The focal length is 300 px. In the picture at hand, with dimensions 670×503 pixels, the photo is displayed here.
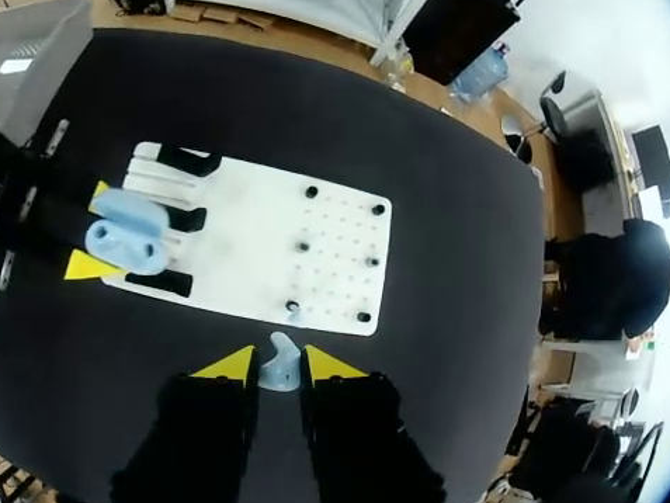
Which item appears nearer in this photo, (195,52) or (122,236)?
(122,236)

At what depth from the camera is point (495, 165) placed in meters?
0.449

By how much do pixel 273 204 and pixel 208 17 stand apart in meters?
1.390

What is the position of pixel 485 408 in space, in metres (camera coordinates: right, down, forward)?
(0.251, 0.248, 0.386)

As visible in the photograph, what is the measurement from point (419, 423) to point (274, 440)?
19.1 cm

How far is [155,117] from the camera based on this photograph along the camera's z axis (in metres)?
0.266

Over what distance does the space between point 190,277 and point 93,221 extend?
0.107 meters

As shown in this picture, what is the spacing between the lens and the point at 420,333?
35.0 cm

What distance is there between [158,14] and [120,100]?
1381mm

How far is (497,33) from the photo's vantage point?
96.2cm

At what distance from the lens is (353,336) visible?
1.043ft

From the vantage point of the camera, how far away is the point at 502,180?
45.0 cm

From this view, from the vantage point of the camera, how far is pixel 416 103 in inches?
15.74

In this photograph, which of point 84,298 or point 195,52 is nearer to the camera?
point 84,298

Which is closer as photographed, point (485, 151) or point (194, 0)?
point (485, 151)

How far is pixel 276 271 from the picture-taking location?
0.957 feet

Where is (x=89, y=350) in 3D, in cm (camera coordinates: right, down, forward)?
(-24.5, 10.6, 21.3)

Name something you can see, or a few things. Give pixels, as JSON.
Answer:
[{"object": "earbud", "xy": [278, 367]}]
